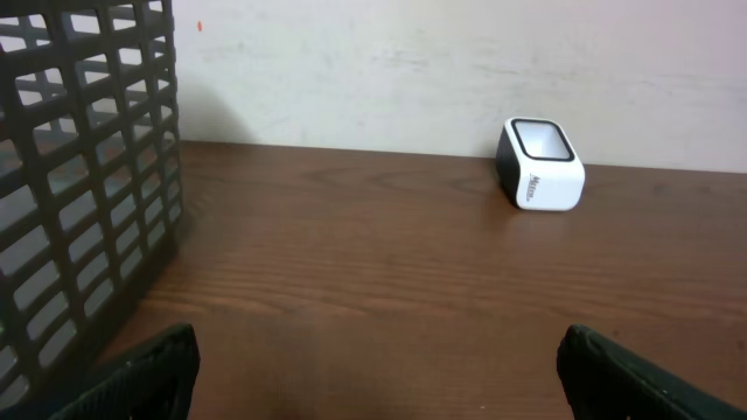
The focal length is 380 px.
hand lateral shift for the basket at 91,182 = Left 16.3 centimeters.
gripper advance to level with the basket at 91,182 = 12.9 centimeters.
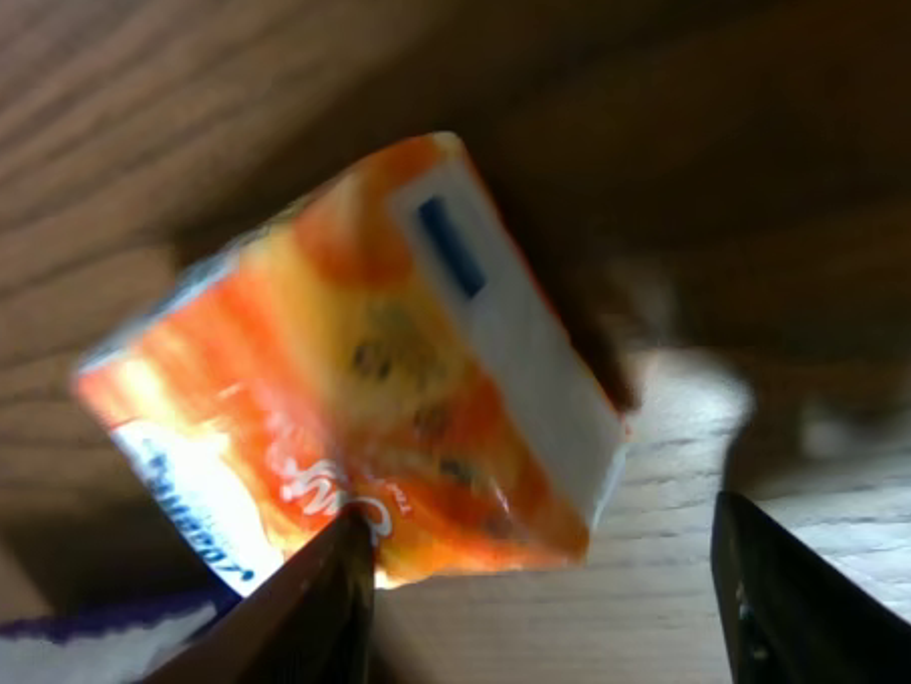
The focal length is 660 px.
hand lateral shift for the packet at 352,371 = Left 2.0 centimeters.
